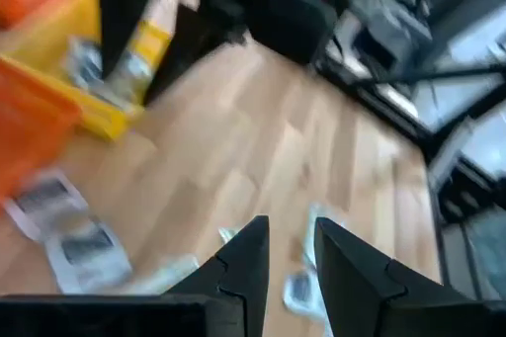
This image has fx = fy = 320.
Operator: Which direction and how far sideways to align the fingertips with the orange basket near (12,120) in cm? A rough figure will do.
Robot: 23 to the left
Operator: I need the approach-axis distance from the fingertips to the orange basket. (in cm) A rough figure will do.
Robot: 18
